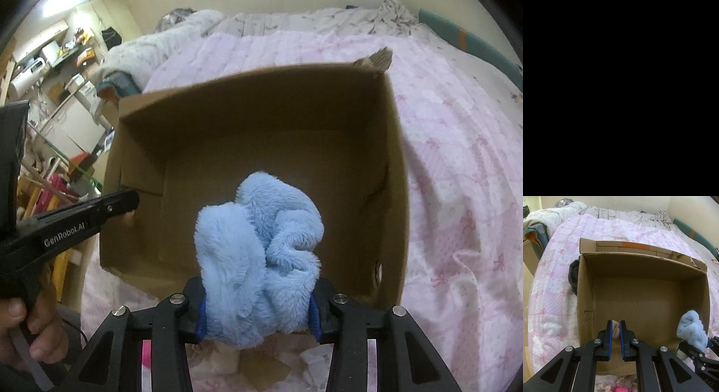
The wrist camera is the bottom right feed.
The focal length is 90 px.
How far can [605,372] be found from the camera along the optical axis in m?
0.099

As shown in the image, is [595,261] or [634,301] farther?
[634,301]

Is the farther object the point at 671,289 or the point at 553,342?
the point at 671,289

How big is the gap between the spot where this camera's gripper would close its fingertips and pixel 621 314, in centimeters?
8.2

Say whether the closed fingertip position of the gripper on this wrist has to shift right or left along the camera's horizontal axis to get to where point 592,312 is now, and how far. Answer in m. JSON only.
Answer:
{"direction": "left", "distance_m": 0.054}

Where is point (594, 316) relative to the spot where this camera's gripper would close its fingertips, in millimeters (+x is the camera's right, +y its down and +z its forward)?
(-52, 10, 72)

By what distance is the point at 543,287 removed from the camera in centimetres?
21.2

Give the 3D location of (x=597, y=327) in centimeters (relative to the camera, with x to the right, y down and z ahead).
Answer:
(-5.3, 7.6, 19.7)

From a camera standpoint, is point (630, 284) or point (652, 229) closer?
point (630, 284)

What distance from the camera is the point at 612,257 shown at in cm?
12.8

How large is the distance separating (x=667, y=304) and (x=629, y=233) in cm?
44.9

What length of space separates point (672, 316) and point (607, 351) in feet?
0.731

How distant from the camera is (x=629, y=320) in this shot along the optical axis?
8.26 inches

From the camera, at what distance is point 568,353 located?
0.178 ft

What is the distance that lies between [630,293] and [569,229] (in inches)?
18.79

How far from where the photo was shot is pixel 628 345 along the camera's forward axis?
0.247 feet

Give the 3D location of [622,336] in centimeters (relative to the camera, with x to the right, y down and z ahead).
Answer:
(0.2, 4.4, 9.0)

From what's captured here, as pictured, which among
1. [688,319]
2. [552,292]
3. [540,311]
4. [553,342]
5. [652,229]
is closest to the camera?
[688,319]

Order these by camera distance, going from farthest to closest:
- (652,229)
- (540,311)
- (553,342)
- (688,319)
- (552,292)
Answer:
(652,229), (552,292), (540,311), (553,342), (688,319)

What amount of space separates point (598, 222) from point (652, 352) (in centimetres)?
78.3

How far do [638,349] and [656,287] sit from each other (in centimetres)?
19.4

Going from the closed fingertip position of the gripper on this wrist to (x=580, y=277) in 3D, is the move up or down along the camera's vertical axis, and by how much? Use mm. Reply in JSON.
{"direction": "up", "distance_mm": 63}

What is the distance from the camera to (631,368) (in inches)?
4.51

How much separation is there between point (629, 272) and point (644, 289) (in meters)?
0.061

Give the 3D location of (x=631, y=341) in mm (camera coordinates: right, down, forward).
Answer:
(11, 43, 77)

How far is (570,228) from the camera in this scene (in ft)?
1.183

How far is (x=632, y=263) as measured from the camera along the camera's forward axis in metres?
0.148
